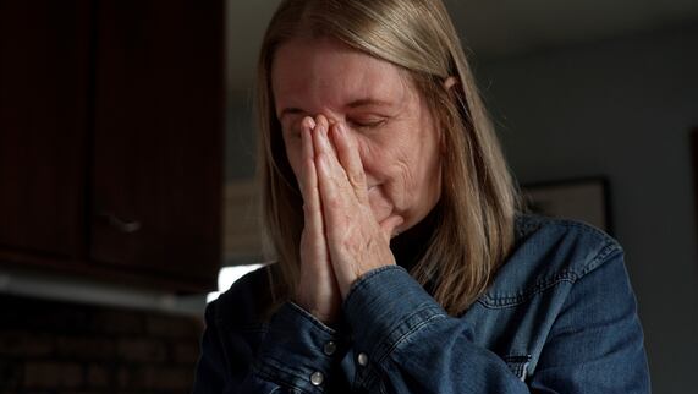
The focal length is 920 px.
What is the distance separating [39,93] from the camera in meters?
1.63

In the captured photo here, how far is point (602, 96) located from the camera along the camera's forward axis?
10.9 ft

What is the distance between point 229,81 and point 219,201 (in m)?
1.75

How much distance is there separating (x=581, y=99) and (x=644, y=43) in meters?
0.29

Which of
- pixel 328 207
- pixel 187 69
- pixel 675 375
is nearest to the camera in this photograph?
pixel 328 207

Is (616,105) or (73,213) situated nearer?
(73,213)

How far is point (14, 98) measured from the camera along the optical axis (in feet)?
5.17

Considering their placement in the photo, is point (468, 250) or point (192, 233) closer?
point (468, 250)

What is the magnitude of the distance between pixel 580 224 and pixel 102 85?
1.14m

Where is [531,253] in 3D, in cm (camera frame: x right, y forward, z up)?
(17, 88, -5)

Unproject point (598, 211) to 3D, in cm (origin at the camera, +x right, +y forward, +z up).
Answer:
(88, 324, -5)

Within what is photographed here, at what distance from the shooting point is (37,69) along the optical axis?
5.34 feet

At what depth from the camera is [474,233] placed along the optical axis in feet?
2.97

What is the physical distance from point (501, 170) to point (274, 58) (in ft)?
0.87

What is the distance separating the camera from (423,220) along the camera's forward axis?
97 centimetres

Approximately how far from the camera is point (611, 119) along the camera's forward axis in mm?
3286

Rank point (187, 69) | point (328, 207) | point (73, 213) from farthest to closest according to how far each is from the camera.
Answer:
point (187, 69) > point (73, 213) > point (328, 207)

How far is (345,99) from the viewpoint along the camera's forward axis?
34.0 inches

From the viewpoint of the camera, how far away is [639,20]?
3.14 metres

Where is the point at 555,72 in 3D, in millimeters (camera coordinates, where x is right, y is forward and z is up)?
(768, 3418, 461)

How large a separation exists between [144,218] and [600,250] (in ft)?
3.83

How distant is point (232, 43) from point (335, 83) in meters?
2.55

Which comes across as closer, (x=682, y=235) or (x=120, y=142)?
(x=120, y=142)
